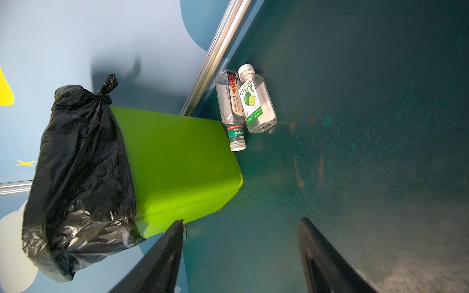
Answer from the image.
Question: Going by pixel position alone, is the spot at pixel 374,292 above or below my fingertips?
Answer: below

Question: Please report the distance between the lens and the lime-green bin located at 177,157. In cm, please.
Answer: approximately 38.5 cm

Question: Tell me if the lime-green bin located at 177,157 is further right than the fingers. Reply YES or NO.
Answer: NO

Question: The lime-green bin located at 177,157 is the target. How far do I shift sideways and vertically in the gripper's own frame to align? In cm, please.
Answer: 13.2 cm left; 12.9 cm down

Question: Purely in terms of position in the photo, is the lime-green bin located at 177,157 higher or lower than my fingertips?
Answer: higher

